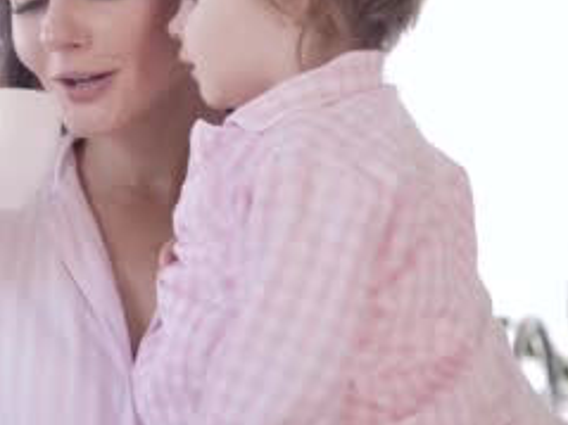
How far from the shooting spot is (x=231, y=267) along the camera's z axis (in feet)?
4.02

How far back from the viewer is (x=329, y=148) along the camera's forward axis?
120cm

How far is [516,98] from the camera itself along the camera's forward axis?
494cm

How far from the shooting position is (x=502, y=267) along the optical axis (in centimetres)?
489

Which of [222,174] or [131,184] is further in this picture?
[131,184]

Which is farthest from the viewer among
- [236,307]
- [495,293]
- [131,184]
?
[495,293]

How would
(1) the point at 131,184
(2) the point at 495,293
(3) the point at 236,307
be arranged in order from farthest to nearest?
(2) the point at 495,293 > (1) the point at 131,184 > (3) the point at 236,307

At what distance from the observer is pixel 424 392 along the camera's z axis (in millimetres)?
1260

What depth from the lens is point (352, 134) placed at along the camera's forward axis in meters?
1.22

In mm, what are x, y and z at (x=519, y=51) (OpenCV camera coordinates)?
(661, -455, 4965)

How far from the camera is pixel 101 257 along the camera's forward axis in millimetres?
1465

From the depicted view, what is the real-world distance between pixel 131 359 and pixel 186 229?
19 centimetres

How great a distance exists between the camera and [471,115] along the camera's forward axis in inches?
189

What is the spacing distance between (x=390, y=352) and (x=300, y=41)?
24 centimetres

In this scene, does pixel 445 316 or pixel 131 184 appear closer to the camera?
pixel 445 316

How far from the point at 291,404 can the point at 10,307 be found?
1.17 ft

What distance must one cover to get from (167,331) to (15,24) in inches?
13.3

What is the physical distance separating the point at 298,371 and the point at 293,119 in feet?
0.61

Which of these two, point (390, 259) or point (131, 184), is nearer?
point (390, 259)

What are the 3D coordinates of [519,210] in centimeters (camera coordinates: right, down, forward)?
(65, -1, 492)

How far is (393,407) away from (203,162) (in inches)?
8.8

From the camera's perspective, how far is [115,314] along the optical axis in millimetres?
1428

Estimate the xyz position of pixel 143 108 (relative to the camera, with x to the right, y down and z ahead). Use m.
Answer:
(-0.12, -0.09, 1.45)
